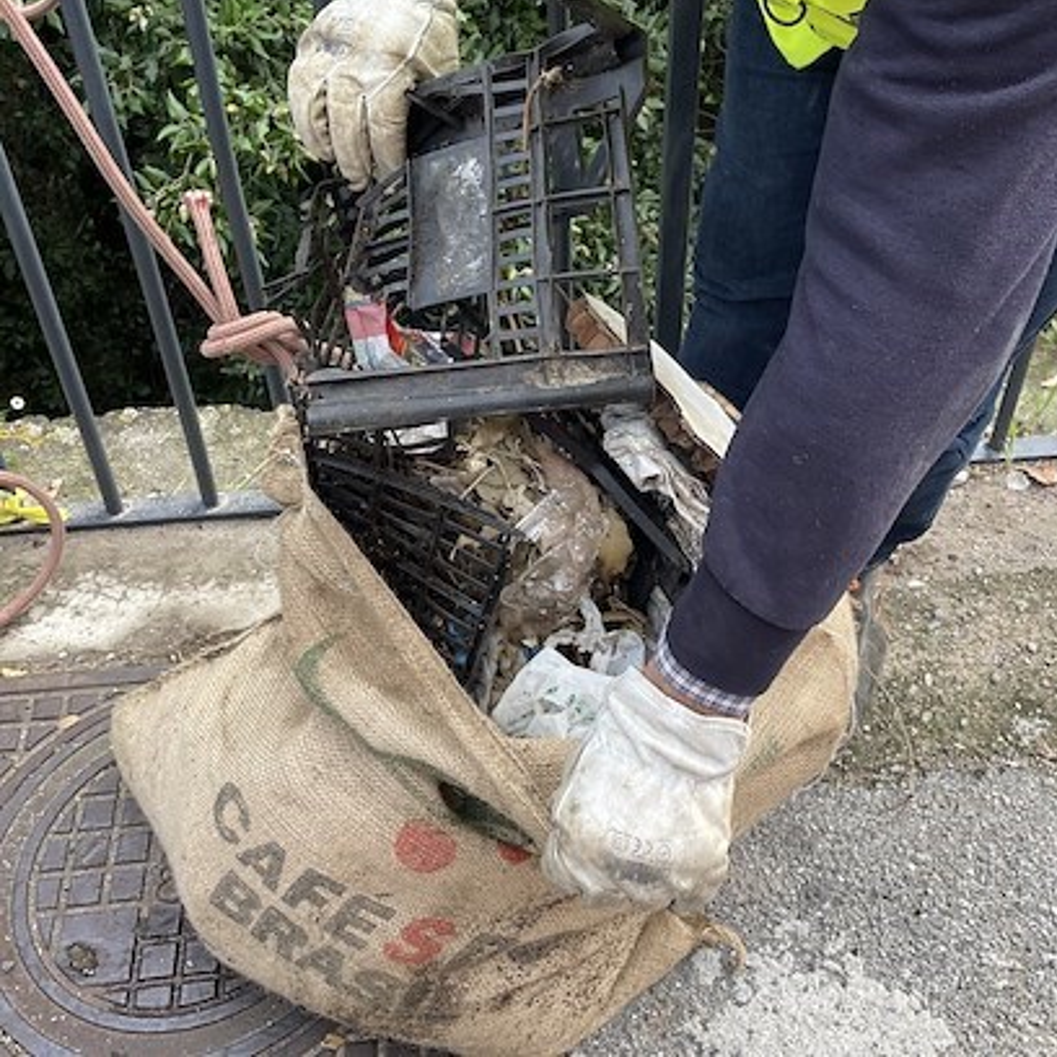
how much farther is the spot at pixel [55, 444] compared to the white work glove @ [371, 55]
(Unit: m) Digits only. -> 0.59
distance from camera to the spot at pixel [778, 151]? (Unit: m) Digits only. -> 1.79
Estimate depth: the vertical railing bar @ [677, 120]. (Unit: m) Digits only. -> 1.96
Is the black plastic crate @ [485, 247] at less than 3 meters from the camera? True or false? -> true
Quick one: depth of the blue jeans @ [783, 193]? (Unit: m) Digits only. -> 1.81
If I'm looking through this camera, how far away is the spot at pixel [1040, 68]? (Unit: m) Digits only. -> 1.26
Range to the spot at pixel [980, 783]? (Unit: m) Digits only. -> 2.02
